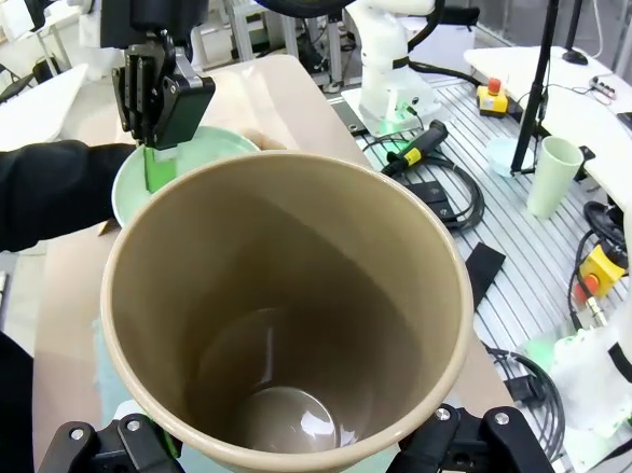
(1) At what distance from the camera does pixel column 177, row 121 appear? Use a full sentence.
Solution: Pixel column 177, row 121 sits 23 cm from the camera.
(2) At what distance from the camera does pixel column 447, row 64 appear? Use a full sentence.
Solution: Pixel column 447, row 64 sits 228 cm from the camera.
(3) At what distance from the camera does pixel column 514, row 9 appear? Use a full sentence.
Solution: Pixel column 514, row 9 sits 291 cm from the camera.
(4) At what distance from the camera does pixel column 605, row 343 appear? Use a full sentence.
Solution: Pixel column 605, row 343 sits 37 cm from the camera.
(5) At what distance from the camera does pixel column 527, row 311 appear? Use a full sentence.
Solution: Pixel column 527, row 311 sits 59 cm from the camera.
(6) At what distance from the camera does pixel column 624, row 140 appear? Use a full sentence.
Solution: Pixel column 624, row 140 sits 78 cm from the camera.
